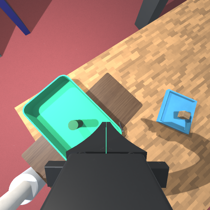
Not the pixel distance, the real one: how far is the bolt seen at (x=121, y=127) from the tray seen at (x=62, y=110) in m?
0.235m
Not the pixel distance, the real one: how far is the cylinder seen at (x=75, y=124) from the spot at (x=55, y=41) in m?
1.302m
What's the z-distance of the bolt seen at (x=121, y=127) from the camera in m?
0.348m
How far off is the tray seen at (x=62, y=110) from whoever took this picture in m?
0.348m
Which has the lower depth value, the cylinder seen at (x=75, y=124) or the spot at (x=172, y=161)?
the cylinder seen at (x=75, y=124)
Work out which of the spot at (x=26, y=138) and the spot at (x=168, y=131) is closer to the camera.
the spot at (x=168, y=131)
How distant is the spot at (x=12, y=86) from the cube seen at (x=184, y=114) in m?
1.506m
